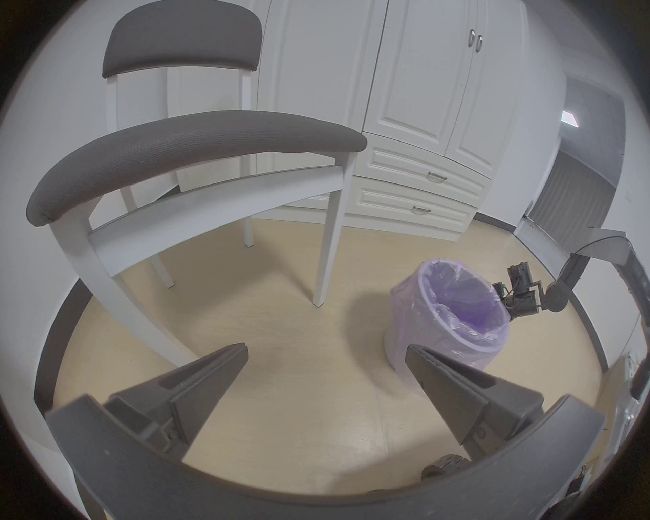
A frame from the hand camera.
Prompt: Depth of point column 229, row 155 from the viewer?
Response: Somewhere near 0.105 m.

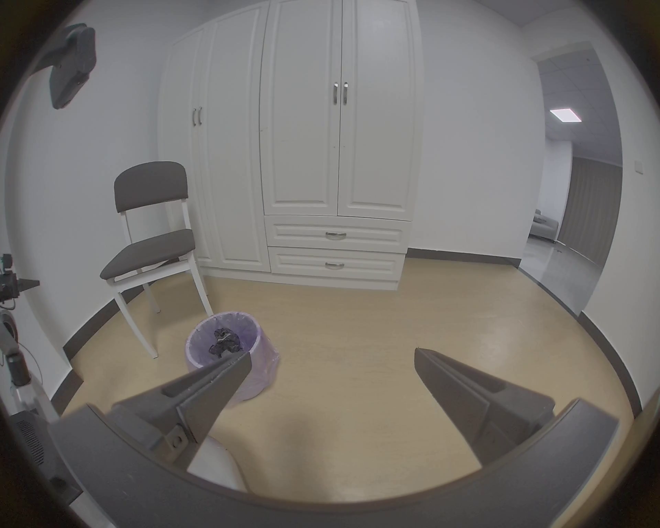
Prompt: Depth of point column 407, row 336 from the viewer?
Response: Somewhere near 0.757 m.

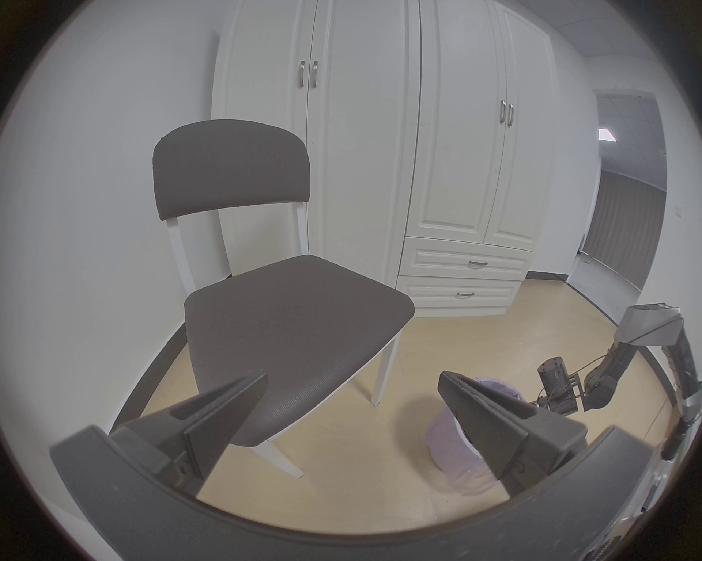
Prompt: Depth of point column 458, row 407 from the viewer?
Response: Somewhere near 0.070 m.

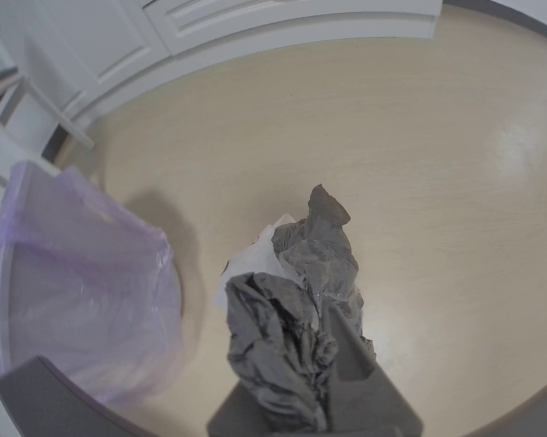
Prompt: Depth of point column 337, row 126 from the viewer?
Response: Somewhere near 0.309 m.

